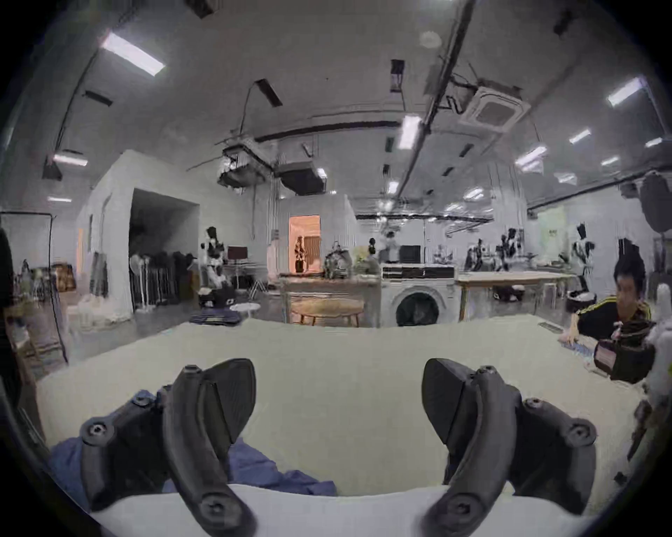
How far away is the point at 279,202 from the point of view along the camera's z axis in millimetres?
6625

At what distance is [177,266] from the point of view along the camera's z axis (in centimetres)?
360.8

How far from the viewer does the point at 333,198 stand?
6.459 metres

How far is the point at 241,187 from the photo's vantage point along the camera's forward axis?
19.278ft

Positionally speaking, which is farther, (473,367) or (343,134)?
(343,134)

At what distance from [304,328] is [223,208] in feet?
18.079

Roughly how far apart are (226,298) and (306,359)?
3356mm

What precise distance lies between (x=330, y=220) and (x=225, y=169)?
374.4 centimetres

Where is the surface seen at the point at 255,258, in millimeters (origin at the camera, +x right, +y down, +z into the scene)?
(-2581, -324, 6046)

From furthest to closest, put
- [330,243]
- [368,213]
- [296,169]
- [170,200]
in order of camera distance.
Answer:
[368,213]
[330,243]
[296,169]
[170,200]

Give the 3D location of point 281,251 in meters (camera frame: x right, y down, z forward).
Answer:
(-1.911, -0.598, 6.772)

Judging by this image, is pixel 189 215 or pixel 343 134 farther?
pixel 343 134

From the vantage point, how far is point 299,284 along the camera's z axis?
5.427 ft

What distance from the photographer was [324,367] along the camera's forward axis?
586mm

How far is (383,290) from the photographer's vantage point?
1.454 m

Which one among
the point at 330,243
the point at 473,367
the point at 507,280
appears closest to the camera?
the point at 473,367

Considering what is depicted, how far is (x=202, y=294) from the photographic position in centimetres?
319.1

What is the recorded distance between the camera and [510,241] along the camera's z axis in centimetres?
315.5

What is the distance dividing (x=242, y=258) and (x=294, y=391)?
564.8cm

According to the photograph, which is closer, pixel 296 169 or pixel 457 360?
pixel 457 360

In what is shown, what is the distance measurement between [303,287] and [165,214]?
18.726ft

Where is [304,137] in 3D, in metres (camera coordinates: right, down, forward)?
(-1.120, -4.596, 5.957)

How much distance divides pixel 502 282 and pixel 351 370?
60.52 inches
